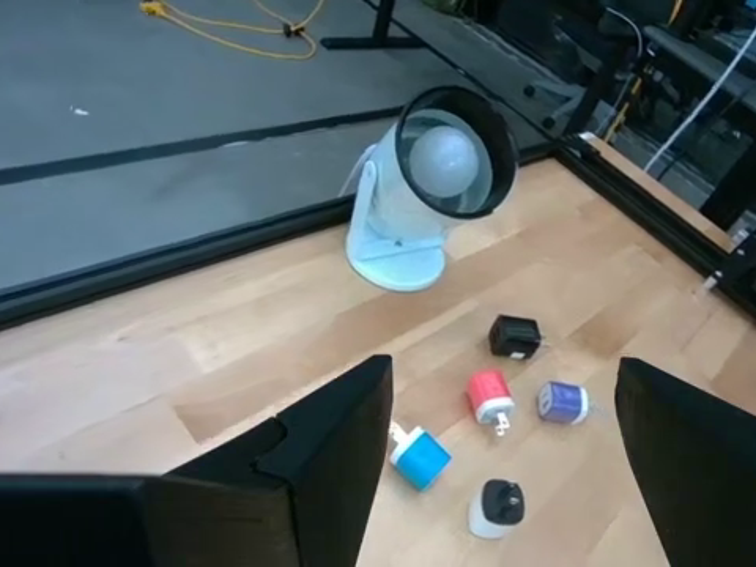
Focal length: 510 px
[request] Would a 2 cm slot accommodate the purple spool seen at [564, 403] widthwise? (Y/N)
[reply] N
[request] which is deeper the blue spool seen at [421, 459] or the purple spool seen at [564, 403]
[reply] the purple spool
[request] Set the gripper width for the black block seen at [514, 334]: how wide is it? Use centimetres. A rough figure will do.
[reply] 5 cm
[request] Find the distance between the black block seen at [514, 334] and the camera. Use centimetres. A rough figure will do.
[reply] 48 cm
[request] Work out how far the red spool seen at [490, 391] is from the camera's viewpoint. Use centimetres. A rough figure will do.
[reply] 43 cm
